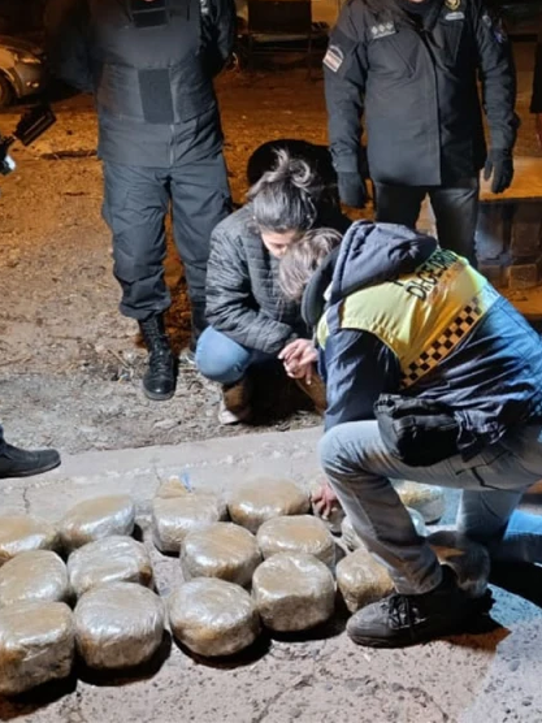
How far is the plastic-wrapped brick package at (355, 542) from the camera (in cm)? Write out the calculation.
Edge pixels: (339, 537), (425, 519)
Actual span ≈ 27.7 cm
Apparent span = √((425 − 339)² + (537 − 519)²) = 88 px
Focal length ≈ 1070 px
Depth = focal length × actual span ÷ apparent span = 1070 × 27.7 ÷ 88 = 336.8 cm
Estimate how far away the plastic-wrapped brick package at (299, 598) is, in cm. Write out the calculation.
Edge pixels: (250, 593), (337, 593)
Actual span ≈ 24.5 cm
Apparent span = 337 − 250 = 87 px
Depth = focal length × actual span ÷ apparent span = 1070 × 24.5 ÷ 87 = 301.3 cm
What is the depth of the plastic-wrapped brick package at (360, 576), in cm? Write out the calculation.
Edge pixels: (348, 553), (373, 602)
Actual span ≈ 16.0 cm
Apparent span = √((373 − 348)² + (602 − 553)²) = 55 px
Depth = focal length × actual span ÷ apparent span = 1070 × 16.0 ÷ 55 = 311.3 cm
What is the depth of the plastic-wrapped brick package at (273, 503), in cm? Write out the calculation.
Edge pixels: (230, 519), (307, 492)
Actual span ≈ 26.5 cm
Apparent span = √((307 − 230)² + (519 − 492)²) = 82 px
Depth = focal length × actual span ÷ apparent span = 1070 × 26.5 ÷ 82 = 345.8 cm
